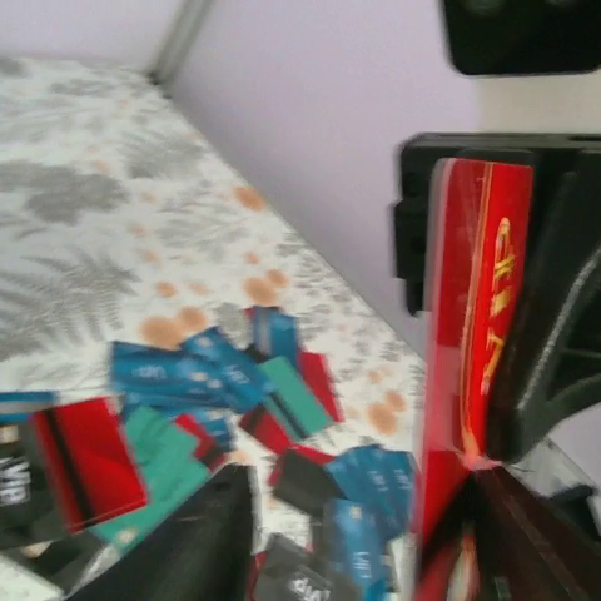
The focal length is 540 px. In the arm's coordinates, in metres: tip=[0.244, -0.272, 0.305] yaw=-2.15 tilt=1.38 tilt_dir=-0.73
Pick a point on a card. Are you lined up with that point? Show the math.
Card: pixel (473, 301)
Where the gripper would land if it went straight down: (365, 494)
Gap right in the picture ≈ -0.005 m (measured parallel to the ground, though from here the point appears right of the landing spot)
Gap up in the picture ≈ 0.013 m
Picture right, in the arm's axes = (cos(yaw), sin(yaw)) = (cos(-2.15), sin(-2.15)) = (-0.547, -0.837)
Picture up, in the arm's axes = (-sin(yaw), cos(yaw)) = (0.837, -0.547)
Move = gap right × picture right + gap up × picture up = -0.005 × (-0.547, -0.837) + 0.013 × (0.837, -0.547) = (0.014, -0.003) m
Goal = tip + move = (0.244, -0.272) + (0.014, -0.003) = (0.258, -0.275) m
Length of the move = √(0.014² + (-0.003)²) = 0.014 m
Lined up (within 0.02 m)? 0.014 < 0.02, so yes
